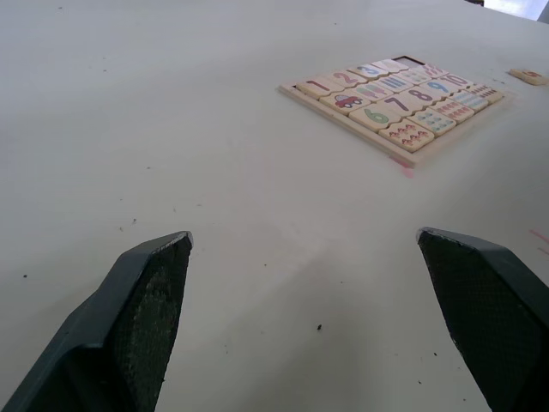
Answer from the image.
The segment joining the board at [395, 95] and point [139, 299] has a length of 280 millimeters.
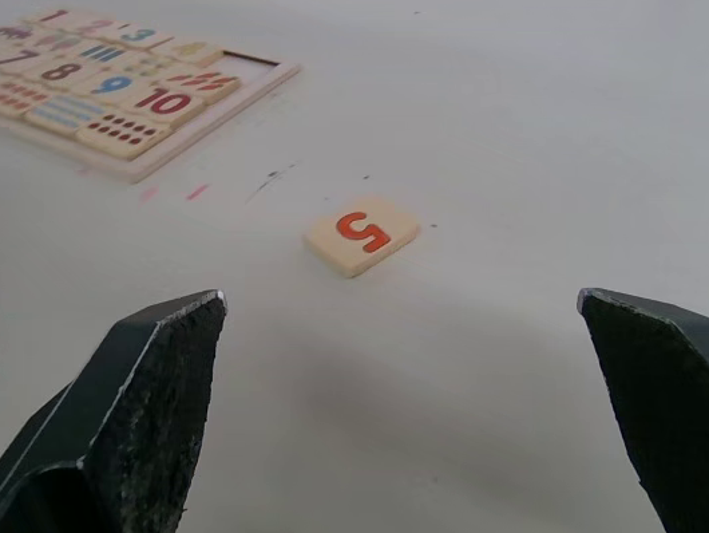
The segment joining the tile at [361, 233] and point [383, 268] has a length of 16 millimeters.
